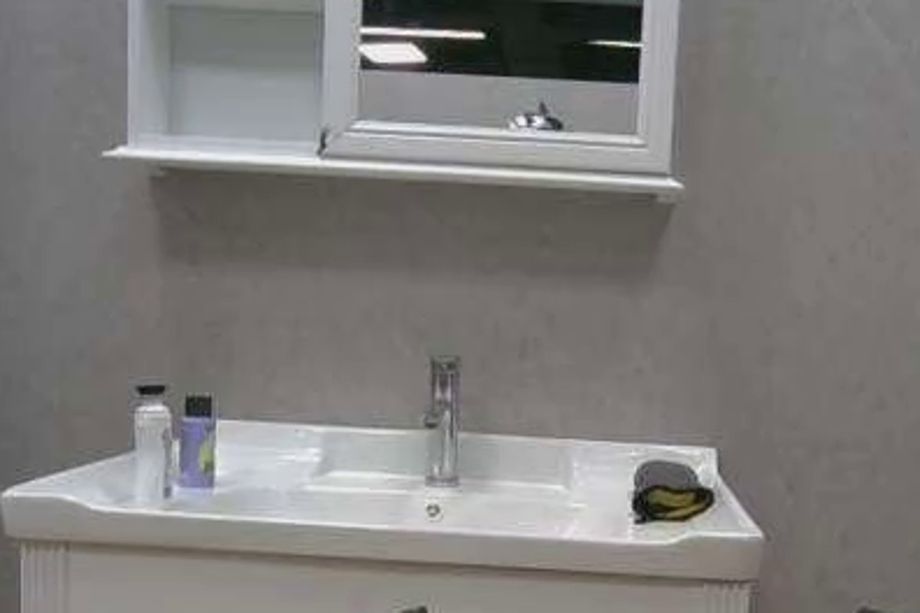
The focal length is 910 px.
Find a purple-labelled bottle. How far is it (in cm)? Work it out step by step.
Position in the image: (198, 446)
Edges: (196, 395), (196, 488)
Span in pixels = 488 − 395 = 93 px
Real span ≈ 12.3 cm
Distance = focal length × real span ÷ span in pixels = 910 × 12.3 ÷ 93 = 120.4 cm
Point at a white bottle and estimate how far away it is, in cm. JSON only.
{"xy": [152, 446], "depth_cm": 103.5}
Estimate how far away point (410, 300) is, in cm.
135.9
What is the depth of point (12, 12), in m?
1.316
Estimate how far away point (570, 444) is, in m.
1.365
